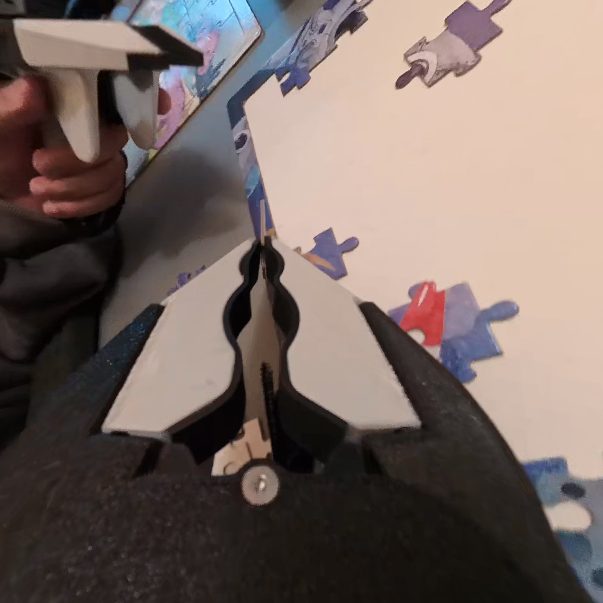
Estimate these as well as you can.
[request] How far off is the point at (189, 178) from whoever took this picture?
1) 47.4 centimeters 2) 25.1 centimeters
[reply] 2
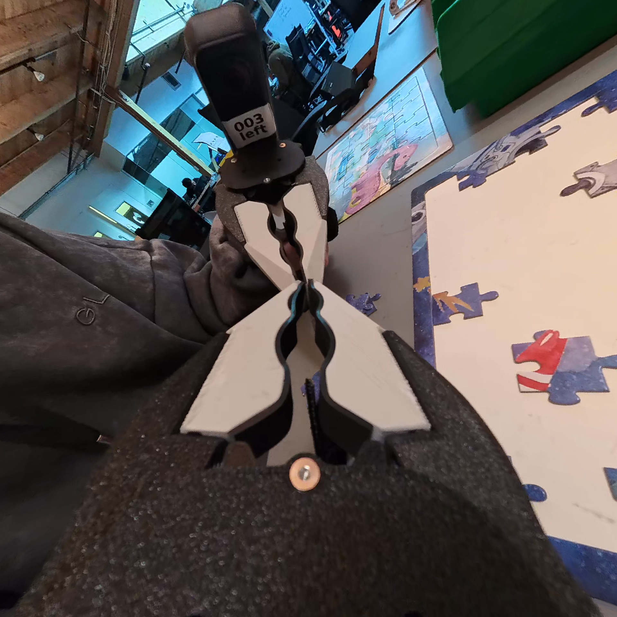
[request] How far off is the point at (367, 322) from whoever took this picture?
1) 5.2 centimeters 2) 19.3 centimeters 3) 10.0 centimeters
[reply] 3
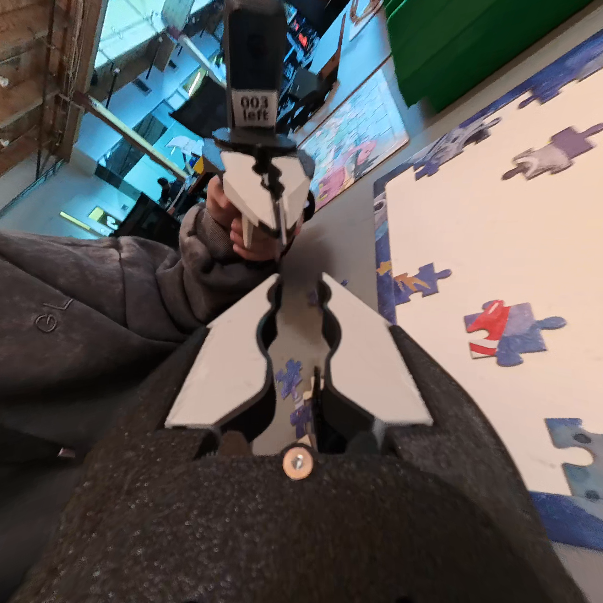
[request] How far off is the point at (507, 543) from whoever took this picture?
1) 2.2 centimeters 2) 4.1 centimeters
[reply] 2
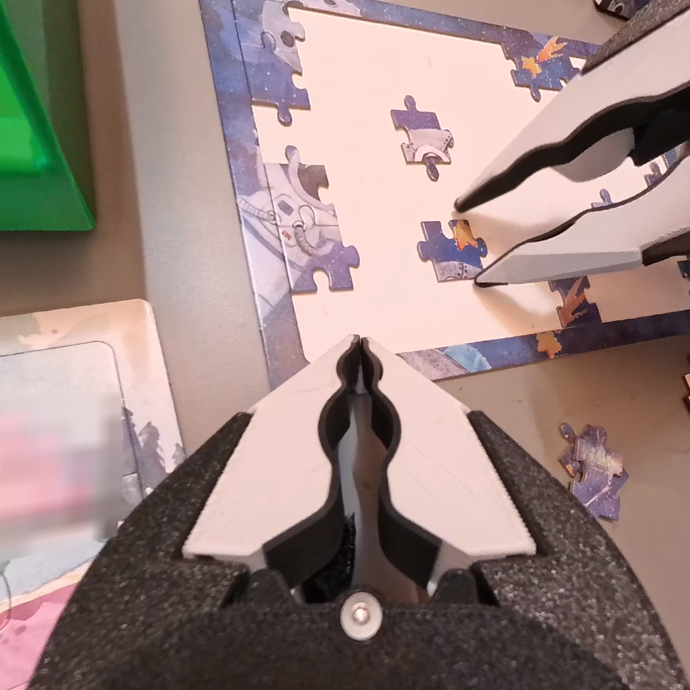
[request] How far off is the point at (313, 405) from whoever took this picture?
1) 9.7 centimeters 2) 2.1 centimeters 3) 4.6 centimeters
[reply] 1
